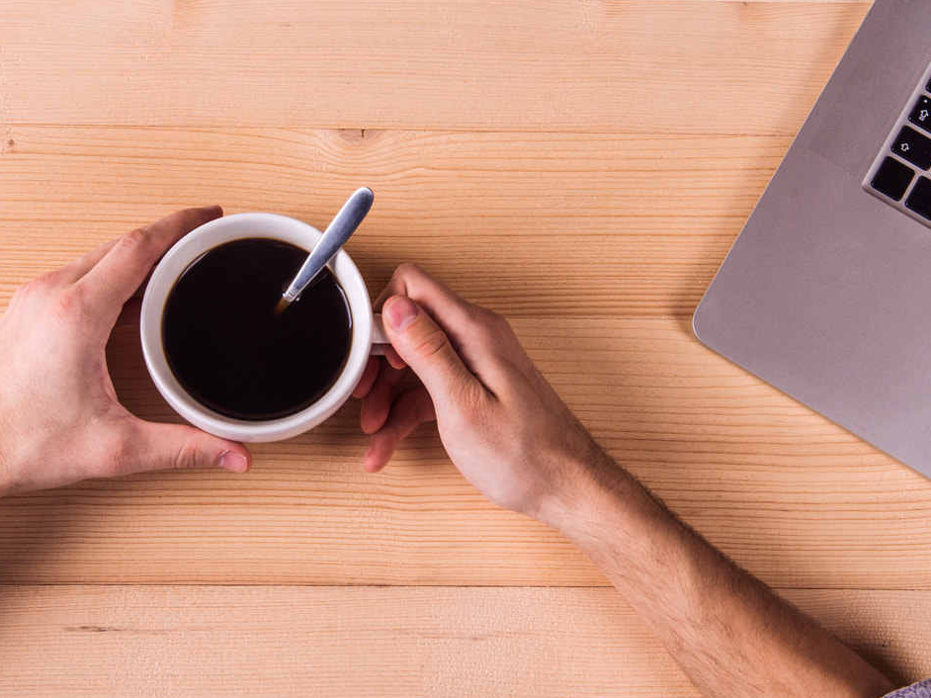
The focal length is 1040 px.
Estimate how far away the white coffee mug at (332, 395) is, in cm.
62.6
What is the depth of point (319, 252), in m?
0.60
